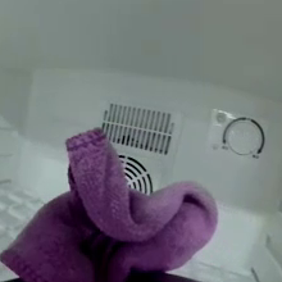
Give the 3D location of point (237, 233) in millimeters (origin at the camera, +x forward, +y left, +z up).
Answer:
(189, -109, -97)

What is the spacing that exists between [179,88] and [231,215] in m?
0.147

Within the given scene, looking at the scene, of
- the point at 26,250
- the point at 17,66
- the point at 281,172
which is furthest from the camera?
the point at 17,66

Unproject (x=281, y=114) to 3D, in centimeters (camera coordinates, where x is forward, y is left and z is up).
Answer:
(18.9, -14.7, 3.1)

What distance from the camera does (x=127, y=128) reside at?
0.229m

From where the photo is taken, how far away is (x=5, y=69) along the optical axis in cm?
21.9

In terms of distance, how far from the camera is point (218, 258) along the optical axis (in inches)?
7.54

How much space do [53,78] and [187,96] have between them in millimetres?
182

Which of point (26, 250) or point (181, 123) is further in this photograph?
point (181, 123)

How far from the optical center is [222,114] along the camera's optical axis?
0.667ft

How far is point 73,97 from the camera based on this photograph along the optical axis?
0.248 metres

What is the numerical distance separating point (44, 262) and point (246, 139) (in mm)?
207

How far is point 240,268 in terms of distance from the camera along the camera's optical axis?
0.183m

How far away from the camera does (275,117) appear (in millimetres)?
190

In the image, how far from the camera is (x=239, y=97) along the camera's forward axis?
19.9cm

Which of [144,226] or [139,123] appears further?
[139,123]

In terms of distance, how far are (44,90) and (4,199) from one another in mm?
163

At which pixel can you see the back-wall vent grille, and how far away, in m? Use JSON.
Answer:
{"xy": [139, 127], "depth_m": 0.226}
